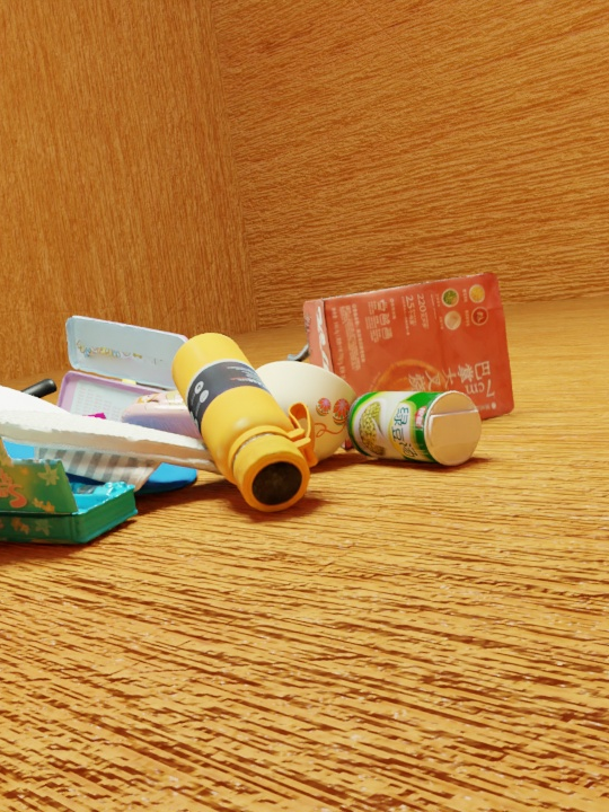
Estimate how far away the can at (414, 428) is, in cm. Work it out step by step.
Opposite edges: (348, 428), (481, 428)
Actual size across the line of sight ≈ 12.6 cm
Size in the image = 481 − 348 = 133 px
Focal length ≈ 1030 px
Distance = focal length × actual size / size in the image = 1030 × 12.6 / 133 = 97.6 cm
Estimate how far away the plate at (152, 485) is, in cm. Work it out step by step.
Opposite edges: (8, 453), (197, 479)
Actual size across the line of sight ≈ 19.8 cm
Size in the image = √((197 − 8)² + (479 − 453)²) = 191 px
Distance = focal length × actual size / size in the image = 1030 × 19.8 / 191 = 106.8 cm
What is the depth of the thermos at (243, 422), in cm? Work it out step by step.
Opposite edges: (180, 347), (302, 498)
Actual size across the line of sight ≈ 17.8 cm
Size in the image = √((302 − 180)² + (498 − 347)²) = 194 px
Distance = focal length × actual size / size in the image = 1030 × 17.8 / 194 = 94.5 cm
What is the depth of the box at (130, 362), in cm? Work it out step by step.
Opposite edges: (67, 319), (186, 340)
Actual size across the line of sight ≈ 15.2 cm
Size in the image = √((186 − 67)² + (340 − 319)²) = 121 px
Distance = focal length × actual size / size in the image = 1030 × 15.2 / 121 = 129.4 cm
